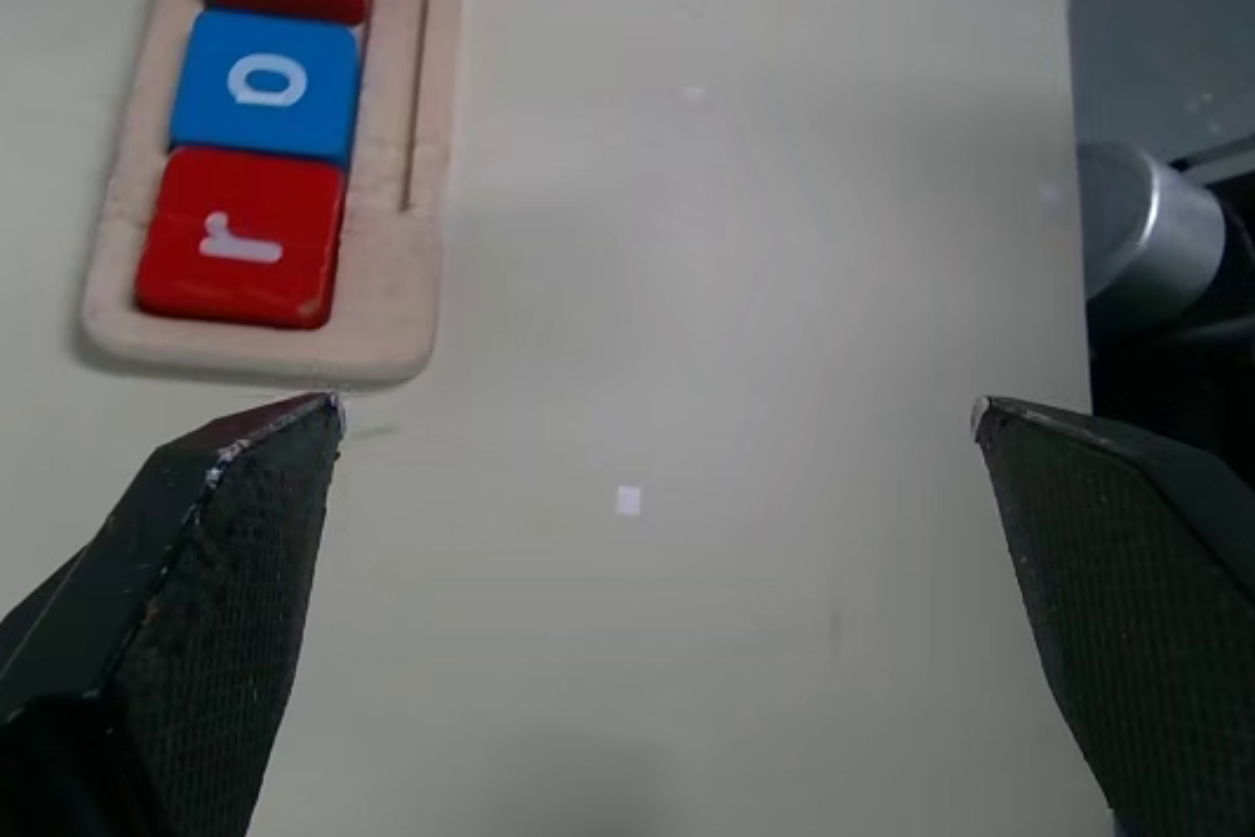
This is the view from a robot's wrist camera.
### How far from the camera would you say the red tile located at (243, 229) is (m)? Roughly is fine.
About 0.16 metres from the camera.

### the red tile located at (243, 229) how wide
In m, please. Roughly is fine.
About 0.03 metres, judging by the image.

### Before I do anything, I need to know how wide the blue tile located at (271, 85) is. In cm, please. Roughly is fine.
Something like 3 centimetres.

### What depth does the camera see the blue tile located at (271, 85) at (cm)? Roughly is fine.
Close to 17 centimetres.

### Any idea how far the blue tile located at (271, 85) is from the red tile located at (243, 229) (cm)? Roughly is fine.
I get 3 centimetres.

